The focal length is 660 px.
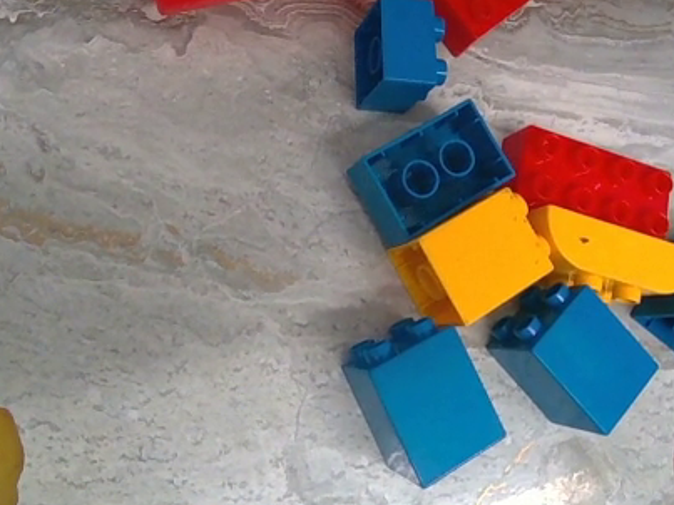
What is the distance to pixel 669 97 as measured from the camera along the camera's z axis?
0.915ft

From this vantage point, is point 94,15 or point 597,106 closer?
point 94,15

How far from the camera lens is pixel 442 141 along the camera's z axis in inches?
9.09

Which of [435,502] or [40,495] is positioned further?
[435,502]

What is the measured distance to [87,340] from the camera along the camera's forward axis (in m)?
0.209

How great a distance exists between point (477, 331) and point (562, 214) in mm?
53

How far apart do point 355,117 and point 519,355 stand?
10.2 cm

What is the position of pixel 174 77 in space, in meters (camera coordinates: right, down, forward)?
(-0.057, -0.061, 0.225)

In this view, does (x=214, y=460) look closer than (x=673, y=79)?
Yes

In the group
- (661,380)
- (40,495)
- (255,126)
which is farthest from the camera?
(661,380)

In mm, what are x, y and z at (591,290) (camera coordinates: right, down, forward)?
(85, 12, 222)

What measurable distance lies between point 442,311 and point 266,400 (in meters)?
0.065

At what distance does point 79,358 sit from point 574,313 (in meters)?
0.160

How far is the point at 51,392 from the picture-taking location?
0.671ft

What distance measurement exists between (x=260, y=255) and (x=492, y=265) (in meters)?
0.078

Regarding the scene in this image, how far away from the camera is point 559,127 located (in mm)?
263

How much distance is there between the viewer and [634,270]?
227 mm

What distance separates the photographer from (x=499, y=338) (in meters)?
0.238

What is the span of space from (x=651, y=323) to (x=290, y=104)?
0.163 meters

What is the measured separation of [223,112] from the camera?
22.8 cm

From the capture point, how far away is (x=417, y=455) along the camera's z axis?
0.200 metres

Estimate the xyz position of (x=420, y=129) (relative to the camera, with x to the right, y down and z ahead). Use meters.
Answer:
(0.028, -0.042, 0.219)

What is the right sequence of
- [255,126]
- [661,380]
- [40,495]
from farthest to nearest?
[661,380], [255,126], [40,495]
